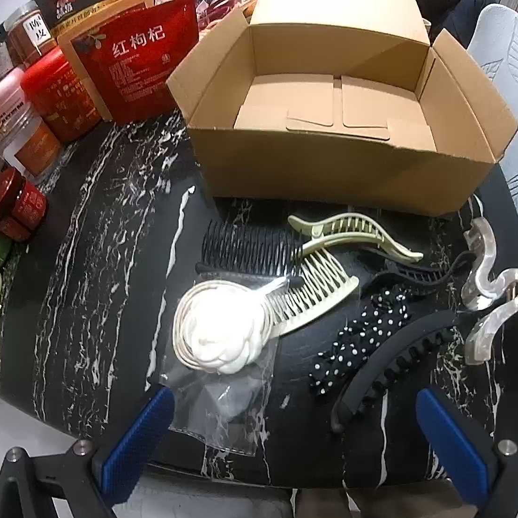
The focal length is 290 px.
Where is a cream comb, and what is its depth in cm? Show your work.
Pixel: (329, 285)
Opposite edges: (272, 329), (339, 263)
Size in the image = sqrt((339 - 272)**2 + (329 - 263)**2) = 94 px
Actual size ~ 7.6 cm
Depth = focal length * actual size / size in the image = 290 * 7.6 / 94 = 23.4 cm
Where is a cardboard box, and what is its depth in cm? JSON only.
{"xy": [321, 99], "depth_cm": 30.5}
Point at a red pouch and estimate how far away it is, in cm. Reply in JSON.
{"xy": [129, 88], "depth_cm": 25.5}
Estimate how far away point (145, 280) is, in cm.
24.5
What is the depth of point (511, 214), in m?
0.285
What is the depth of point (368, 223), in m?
0.235
